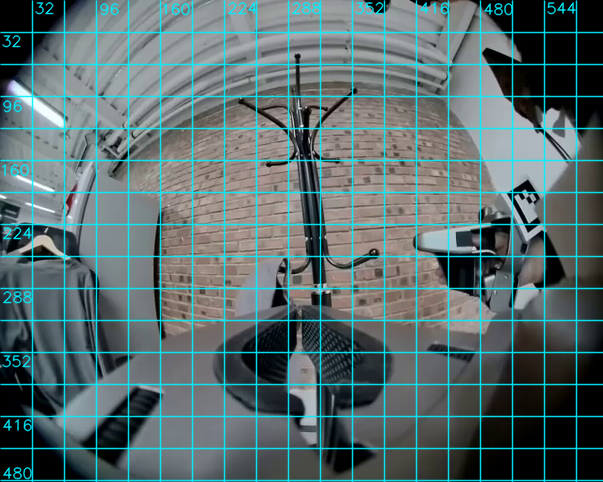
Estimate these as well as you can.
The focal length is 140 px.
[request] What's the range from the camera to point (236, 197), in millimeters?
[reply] 729
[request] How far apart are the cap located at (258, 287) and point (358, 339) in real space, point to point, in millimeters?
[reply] 214
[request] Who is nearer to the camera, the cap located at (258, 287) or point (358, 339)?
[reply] point (358, 339)
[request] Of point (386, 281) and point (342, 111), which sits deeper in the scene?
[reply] point (342, 111)
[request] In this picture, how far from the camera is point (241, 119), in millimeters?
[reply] 846
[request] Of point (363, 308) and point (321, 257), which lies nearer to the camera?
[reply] point (321, 257)
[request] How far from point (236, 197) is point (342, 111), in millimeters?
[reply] 921
